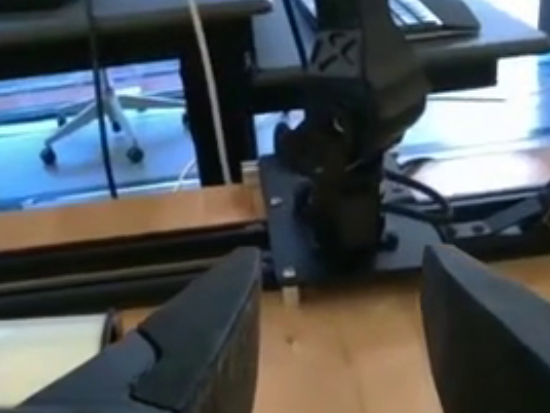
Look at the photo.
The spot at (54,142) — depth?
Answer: roughly 2758 millimetres
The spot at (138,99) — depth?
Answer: roughly 2916 millimetres
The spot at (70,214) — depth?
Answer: roughly 622 millimetres
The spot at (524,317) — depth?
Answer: roughly 79 millimetres
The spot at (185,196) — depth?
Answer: roughly 633 millimetres
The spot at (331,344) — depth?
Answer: roughly 451 millimetres
